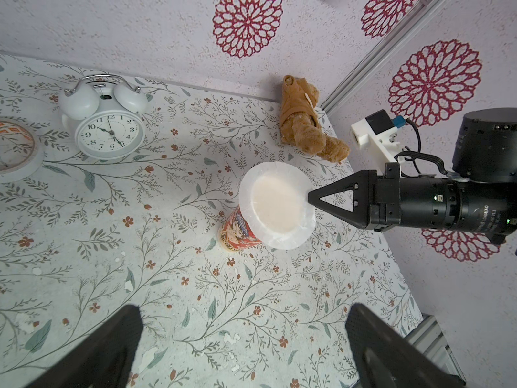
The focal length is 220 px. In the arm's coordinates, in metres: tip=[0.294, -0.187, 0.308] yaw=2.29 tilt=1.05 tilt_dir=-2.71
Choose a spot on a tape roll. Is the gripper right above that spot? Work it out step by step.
Tape roll: pixel (8, 172)
Spot straight below the gripper: (160, 320)
Gap right in the image ~ -0.238 m
Gap up in the image ~ 0.167 m
Image right, in the arm's axes = (cos(yaw), sin(yaw)) = (cos(2.29), sin(2.29)) = (-0.659, 0.752)
Image up, in the arm's axes = (-sin(yaw), cos(yaw)) = (-0.752, -0.659)
Move = gap right * image right + gap up * image up = -0.238 * (-0.659, 0.752) + 0.167 * (-0.752, -0.659) = (0.031, -0.289) m
Target = tip + move = (0.294, -0.187) + (0.031, -0.289) = (0.325, -0.476) m
Distance to move = sqrt(0.031**2 + (-0.289)**2) = 0.291 m
Lined up (within 0.02 m)? 0.291 >= 0.02, so no
